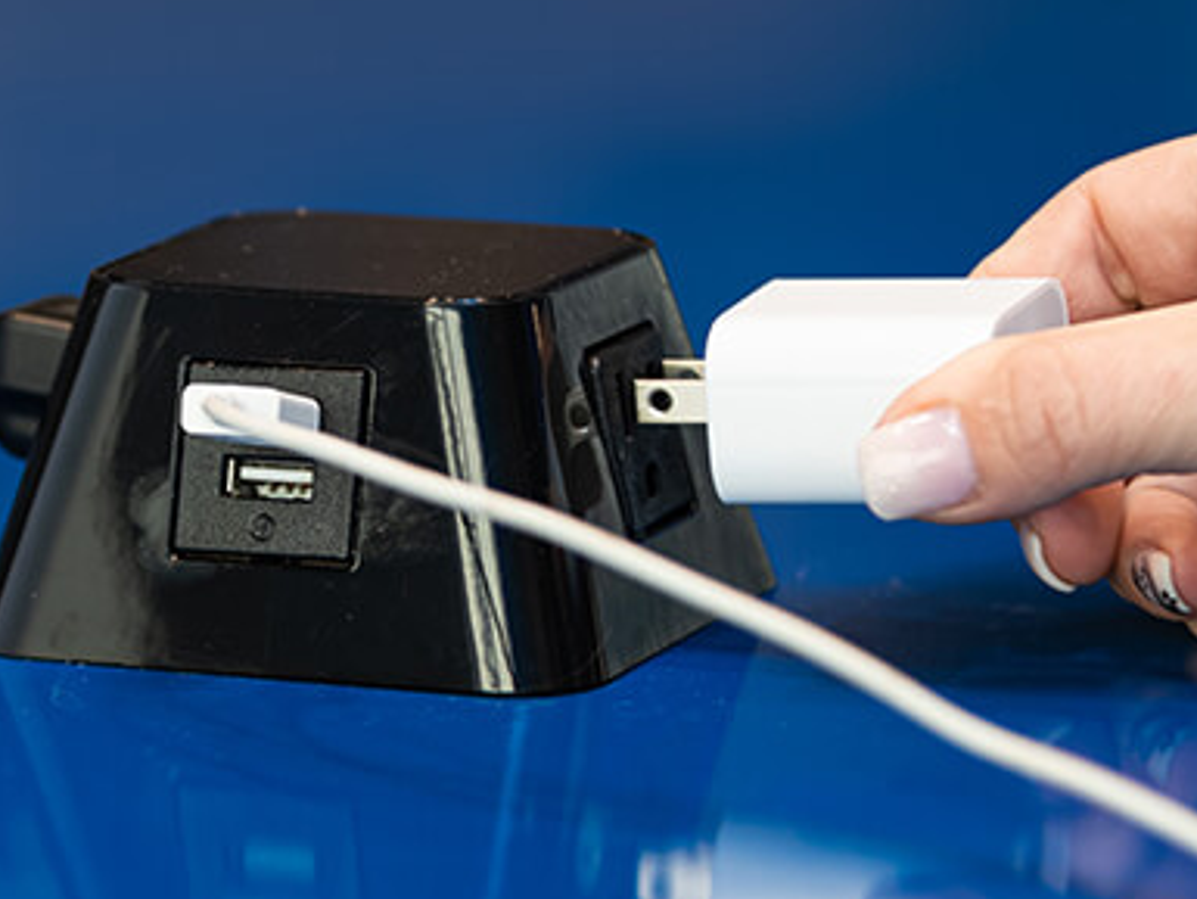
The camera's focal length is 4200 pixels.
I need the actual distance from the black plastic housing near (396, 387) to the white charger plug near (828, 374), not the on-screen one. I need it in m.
Around 0.055 m, point to point.

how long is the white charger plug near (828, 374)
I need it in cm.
About 5.5 cm, I think.

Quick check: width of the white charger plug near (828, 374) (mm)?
30 mm or so.

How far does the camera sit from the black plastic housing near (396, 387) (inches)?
It's roughly 20.8 in from the lens.

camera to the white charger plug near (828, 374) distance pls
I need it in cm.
It's 53.2 cm away.

